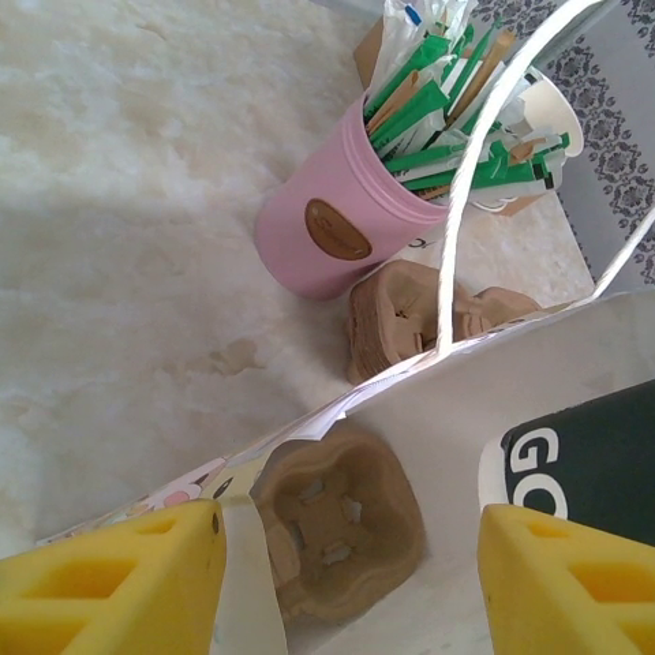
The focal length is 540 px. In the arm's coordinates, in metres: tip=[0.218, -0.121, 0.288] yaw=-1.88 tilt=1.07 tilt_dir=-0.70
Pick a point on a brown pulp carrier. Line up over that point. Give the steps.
Brown pulp carrier: pixel (329, 504)
Going straight down, the gripper lands at: (63, 584)
Error right in the image ≈ 0.158 m
Error up in the image ≈ 0.058 m
Image right, in the arm's axes = (cos(yaw), sin(yaw)) = (cos(-1.88), sin(-1.88)) = (-0.304, -0.953)
Image up, in the arm's axes = (-sin(yaw), cos(yaw)) = (0.953, -0.304)
Move = error right · image right + error up · image up = 0.158 · (-0.304, -0.953) + 0.058 · (0.953, -0.304) = (0.007, -0.168) m
New position = tip + move = (0.218, -0.121) + (0.007, -0.168) = (0.225, -0.289) m
Distance to move = √(0.007² + (-0.168)²) = 0.168 m
Lined up already (within 0.02 m)? 0.168 ≥ 0.02, so no
